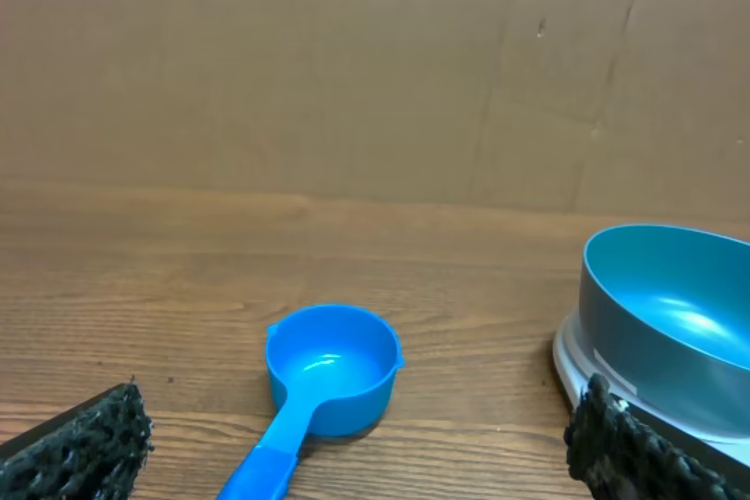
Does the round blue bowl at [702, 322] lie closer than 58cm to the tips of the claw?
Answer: yes
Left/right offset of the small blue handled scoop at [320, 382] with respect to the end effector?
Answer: In the left-right direction, the small blue handled scoop at [320, 382] is displaced from the claw by 3.4cm to the left.
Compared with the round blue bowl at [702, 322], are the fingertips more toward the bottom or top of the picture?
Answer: The fingertips are closer to the bottom edge than the round blue bowl at [702, 322].
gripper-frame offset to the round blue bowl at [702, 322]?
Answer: Measured from the fingertips in the gripper's frame, the round blue bowl at [702, 322] lies 25.7cm to the right, 12.9cm down and 21.5cm forward.
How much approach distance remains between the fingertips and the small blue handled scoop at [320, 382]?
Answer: Counting only the direction the gripper points, the small blue handled scoop at [320, 382] is ahead of the jaw tips by 17.6cm.
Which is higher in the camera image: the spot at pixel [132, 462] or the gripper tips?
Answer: The gripper tips are higher in the camera image.
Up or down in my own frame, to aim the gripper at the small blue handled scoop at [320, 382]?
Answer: In the gripper's own frame, the vertical direction toward the small blue handled scoop at [320, 382] is down.
